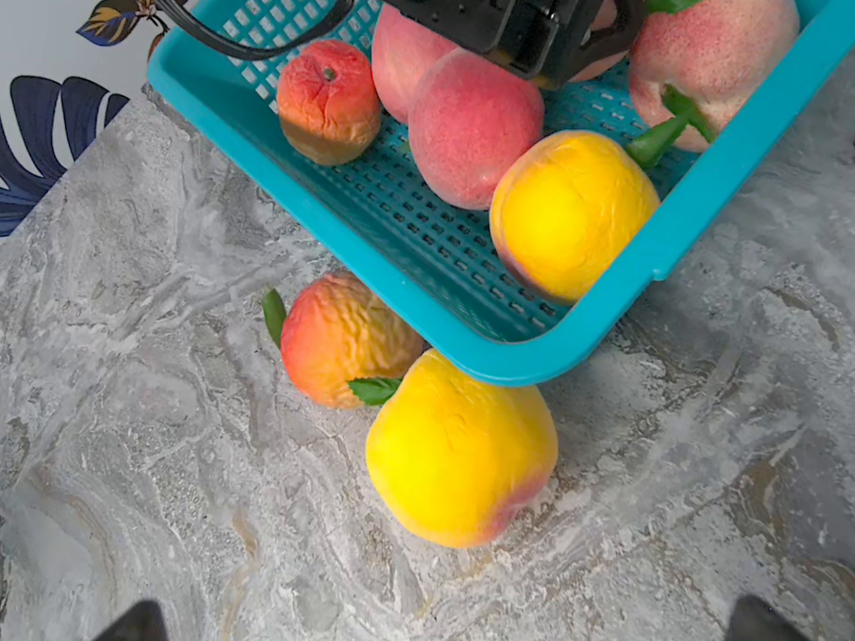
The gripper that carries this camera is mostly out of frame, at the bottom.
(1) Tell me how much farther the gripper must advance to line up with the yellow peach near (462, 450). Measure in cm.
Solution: ~11.0 cm
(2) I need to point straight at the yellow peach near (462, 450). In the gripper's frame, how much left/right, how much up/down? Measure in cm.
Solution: right: 0.2 cm, down: 5.4 cm
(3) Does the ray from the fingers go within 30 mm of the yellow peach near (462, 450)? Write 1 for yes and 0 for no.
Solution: 0
